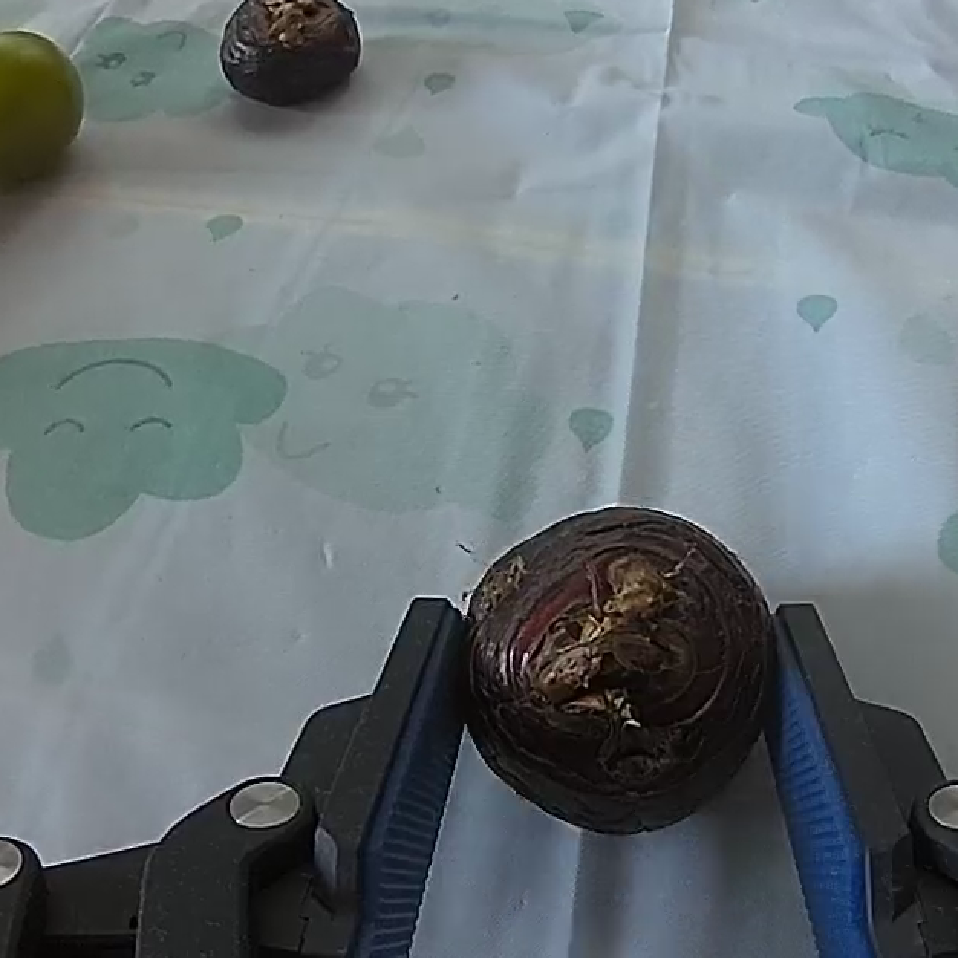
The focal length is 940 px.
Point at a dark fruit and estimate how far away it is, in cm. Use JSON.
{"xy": [619, 667], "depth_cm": 10.2}
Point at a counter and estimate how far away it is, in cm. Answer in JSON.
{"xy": [909, 297], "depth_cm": 18.3}
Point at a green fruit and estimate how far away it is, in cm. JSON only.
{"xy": [9, 106], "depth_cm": 17.9}
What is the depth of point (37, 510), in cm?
13.9
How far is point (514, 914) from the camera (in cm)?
10.7
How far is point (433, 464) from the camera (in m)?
0.15
